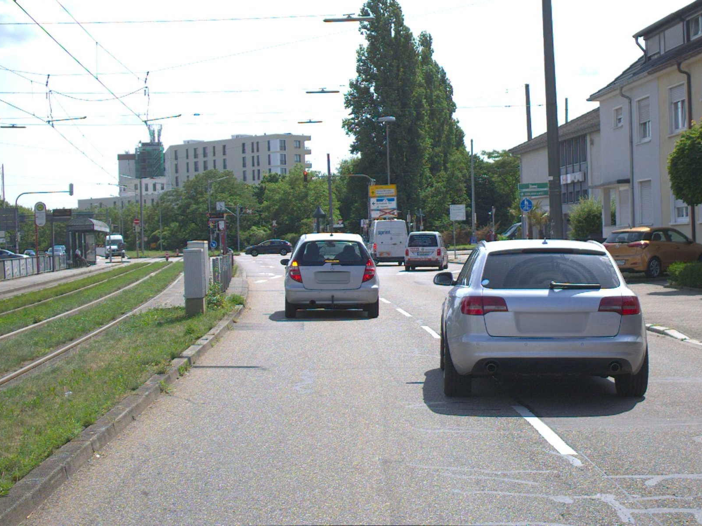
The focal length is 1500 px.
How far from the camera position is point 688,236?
43.4 m

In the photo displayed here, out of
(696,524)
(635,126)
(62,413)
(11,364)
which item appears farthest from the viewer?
(635,126)

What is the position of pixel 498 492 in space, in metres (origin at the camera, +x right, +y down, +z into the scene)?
(0.89, 1.37, 9.03)

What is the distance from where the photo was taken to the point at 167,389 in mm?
13770

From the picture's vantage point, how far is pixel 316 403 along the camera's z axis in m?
13.6

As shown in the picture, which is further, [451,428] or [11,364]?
[11,364]

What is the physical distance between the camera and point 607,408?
13091 millimetres

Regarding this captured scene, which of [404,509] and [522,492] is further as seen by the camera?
[522,492]

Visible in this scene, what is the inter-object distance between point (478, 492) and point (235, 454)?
2168mm

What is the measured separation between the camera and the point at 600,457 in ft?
34.0

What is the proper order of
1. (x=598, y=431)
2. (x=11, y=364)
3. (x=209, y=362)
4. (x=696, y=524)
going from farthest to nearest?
(x=11, y=364), (x=209, y=362), (x=598, y=431), (x=696, y=524)

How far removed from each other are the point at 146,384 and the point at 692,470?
592 centimetres

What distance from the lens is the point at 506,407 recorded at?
1328 cm

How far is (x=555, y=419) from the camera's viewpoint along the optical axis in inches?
487

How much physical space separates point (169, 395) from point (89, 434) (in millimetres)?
3351

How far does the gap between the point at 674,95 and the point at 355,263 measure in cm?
2623

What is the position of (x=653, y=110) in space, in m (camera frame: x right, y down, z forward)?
(10.86, -5.42, 53.73)

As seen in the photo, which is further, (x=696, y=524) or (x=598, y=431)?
(x=598, y=431)

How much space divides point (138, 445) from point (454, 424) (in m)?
2.73

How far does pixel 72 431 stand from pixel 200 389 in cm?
378

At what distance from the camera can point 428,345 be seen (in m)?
20.1

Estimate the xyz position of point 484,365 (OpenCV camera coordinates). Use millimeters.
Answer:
(1134, 870, 12782)

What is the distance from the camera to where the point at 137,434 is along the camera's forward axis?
453 inches
